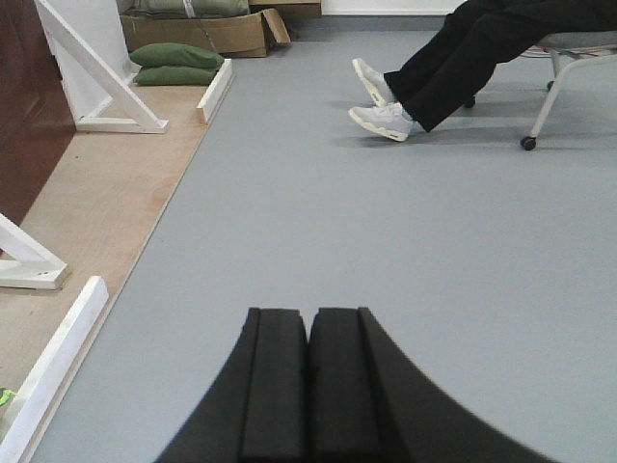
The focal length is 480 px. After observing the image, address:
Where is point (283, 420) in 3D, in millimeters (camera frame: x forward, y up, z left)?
(98, -42, 5)

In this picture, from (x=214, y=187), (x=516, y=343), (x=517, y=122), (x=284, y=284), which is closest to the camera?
(x=516, y=343)

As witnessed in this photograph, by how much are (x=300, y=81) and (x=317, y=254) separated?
1.435m

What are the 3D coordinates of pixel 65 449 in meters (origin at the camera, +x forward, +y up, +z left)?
(0.996, -0.487, 0.503)

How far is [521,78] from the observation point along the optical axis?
2596mm

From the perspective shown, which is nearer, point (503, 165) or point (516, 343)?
point (516, 343)

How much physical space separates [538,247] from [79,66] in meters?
1.998

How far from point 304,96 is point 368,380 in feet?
7.981

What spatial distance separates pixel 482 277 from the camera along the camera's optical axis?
1.382 m

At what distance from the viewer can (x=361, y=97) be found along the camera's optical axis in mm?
2435

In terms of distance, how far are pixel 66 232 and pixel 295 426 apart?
5.456 feet

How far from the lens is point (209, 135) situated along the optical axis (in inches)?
83.84

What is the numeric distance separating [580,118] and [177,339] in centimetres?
201.0

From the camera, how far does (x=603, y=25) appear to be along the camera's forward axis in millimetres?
1712

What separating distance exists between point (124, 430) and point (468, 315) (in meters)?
0.870

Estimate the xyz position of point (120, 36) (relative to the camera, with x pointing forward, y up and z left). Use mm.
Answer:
(2528, 939, 981)

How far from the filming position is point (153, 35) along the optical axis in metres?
2.917

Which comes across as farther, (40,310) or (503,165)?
(503,165)

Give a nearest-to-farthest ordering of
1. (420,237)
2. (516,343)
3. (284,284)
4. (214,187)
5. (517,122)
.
(516,343), (284,284), (420,237), (214,187), (517,122)

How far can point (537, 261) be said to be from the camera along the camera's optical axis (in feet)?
4.705

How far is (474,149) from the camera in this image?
1989 millimetres

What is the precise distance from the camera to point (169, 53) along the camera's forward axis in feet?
8.190

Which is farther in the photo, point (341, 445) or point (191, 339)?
point (191, 339)
